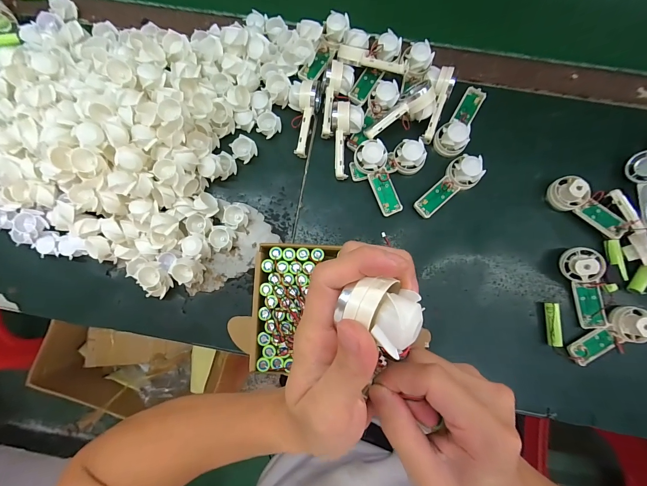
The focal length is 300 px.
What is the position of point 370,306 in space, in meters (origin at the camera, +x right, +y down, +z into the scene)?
(0.022, 0.030, 0.141)

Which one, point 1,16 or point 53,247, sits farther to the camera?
point 1,16

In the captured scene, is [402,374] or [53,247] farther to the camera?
[53,247]

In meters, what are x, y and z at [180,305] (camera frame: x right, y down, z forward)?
(-0.178, 0.077, 0.371)

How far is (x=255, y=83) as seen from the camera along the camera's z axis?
0.378 metres

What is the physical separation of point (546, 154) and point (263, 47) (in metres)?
0.377

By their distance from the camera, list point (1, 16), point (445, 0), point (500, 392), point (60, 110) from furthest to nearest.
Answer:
point (445, 0) > point (1, 16) > point (60, 110) > point (500, 392)

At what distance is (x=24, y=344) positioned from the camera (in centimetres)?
76.8

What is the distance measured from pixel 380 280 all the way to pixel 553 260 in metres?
0.341

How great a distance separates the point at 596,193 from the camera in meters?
0.344

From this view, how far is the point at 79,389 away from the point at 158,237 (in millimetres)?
711

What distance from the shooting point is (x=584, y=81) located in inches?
15.02

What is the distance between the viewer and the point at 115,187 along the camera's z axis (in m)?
0.313

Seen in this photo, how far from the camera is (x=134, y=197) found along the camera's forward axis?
334 mm

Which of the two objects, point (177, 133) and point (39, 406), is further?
point (39, 406)

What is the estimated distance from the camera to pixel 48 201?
1.142ft

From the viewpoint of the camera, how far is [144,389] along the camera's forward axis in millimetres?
769

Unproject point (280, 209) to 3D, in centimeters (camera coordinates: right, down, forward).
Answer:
(-5.5, -4.2, 38.2)

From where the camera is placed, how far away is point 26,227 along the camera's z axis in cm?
36.0

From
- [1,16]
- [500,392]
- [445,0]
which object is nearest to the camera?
[500,392]

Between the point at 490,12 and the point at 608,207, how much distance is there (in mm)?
557

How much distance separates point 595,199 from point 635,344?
6.64 inches

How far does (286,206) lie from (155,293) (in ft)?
0.618
